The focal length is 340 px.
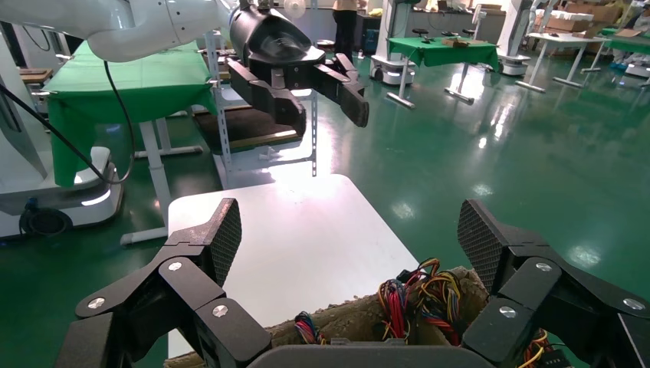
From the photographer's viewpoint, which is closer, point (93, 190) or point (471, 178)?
point (93, 190)

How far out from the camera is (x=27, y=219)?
1624 mm

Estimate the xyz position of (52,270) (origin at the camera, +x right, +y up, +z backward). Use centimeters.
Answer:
(-129.7, -39.0, -156.3)

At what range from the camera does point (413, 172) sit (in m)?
2.563

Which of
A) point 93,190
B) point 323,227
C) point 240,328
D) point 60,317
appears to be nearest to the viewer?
point 240,328

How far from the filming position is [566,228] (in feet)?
6.712

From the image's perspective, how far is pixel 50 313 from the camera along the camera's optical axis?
1373mm

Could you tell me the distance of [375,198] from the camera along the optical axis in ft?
7.405

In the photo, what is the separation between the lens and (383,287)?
41.7 centimetres

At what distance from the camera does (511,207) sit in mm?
2217

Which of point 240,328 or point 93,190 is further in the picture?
point 93,190

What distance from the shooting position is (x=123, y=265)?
1598 mm

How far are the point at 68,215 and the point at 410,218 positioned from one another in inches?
74.58

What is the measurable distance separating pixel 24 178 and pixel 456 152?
2.860m

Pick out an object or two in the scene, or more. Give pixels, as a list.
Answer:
- wire bundles (395, 302)

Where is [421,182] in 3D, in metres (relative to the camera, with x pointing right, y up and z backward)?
(0.686, 0.036, -2.440)

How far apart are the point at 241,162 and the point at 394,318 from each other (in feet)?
5.166

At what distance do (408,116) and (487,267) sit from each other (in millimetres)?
3570
